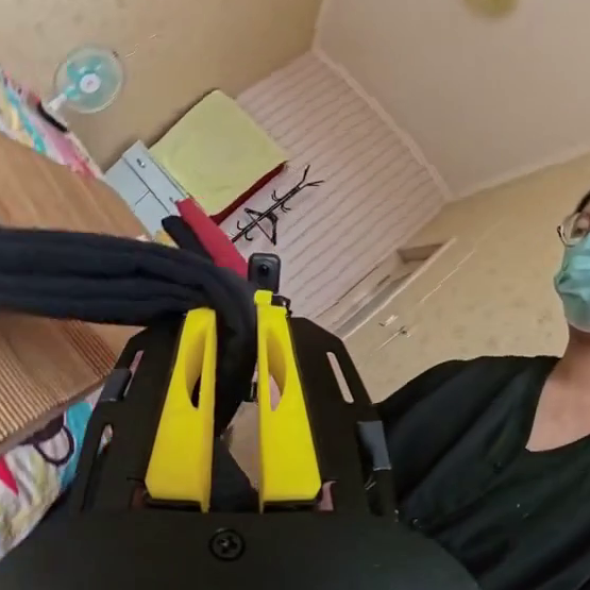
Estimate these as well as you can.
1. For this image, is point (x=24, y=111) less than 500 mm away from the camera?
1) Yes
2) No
2
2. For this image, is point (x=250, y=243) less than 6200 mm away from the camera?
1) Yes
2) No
1
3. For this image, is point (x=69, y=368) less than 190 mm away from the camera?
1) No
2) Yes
1
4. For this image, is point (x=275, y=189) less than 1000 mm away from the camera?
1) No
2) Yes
1
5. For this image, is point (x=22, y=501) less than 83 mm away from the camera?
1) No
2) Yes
1
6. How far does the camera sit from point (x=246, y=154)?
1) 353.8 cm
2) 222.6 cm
2
